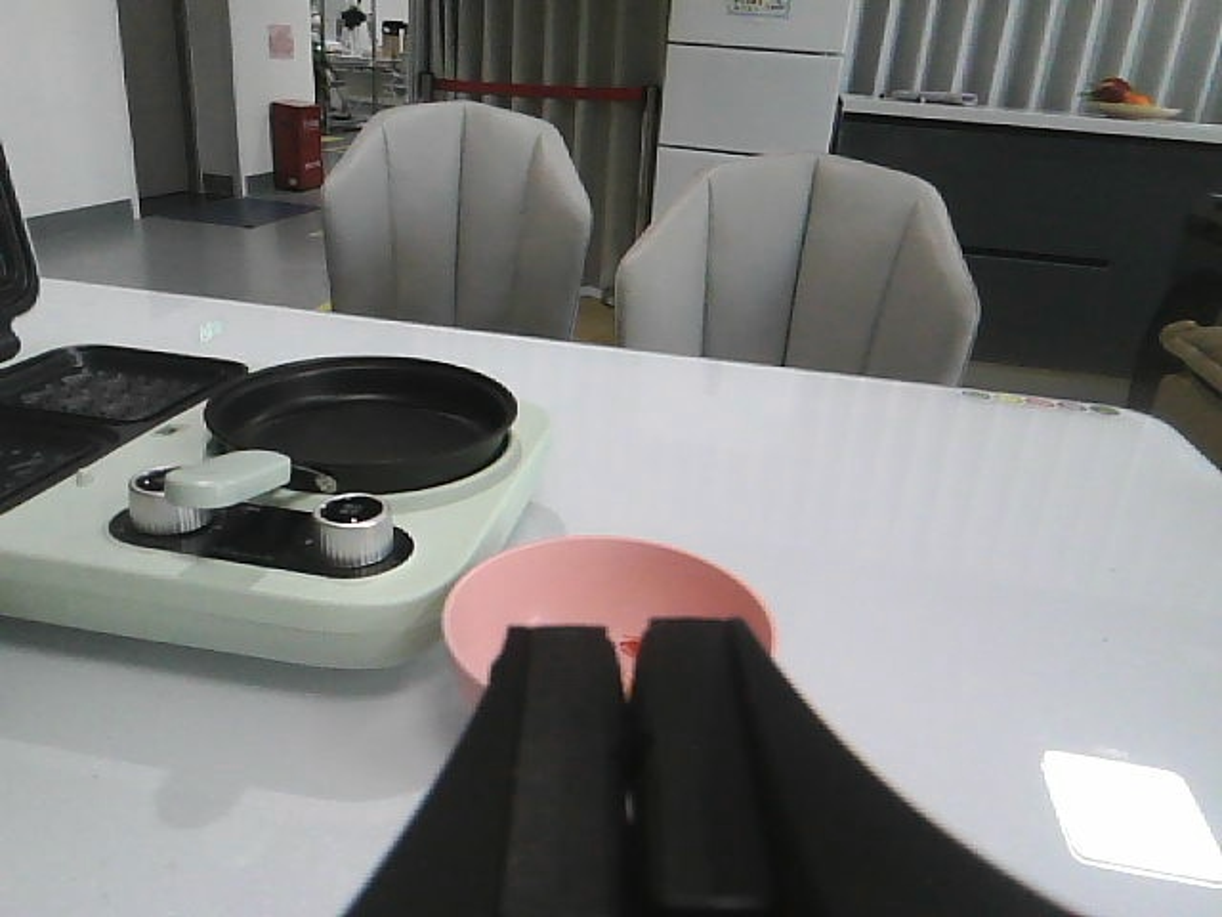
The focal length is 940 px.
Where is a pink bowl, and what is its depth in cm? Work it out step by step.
Position in the image: (617, 583)
Endpoints: (442, 624), (758, 596)
Size in pixels = sqrt((758 - 442)^2 + (624 - 596)^2) = 317 px
Real size ≈ 13.0 cm
Distance = focal length * real size / size in pixels = 940 * 13.0 / 317 = 38.5 cm
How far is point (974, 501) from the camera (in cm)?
64.3
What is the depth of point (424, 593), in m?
0.380
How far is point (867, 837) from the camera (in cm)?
7.3
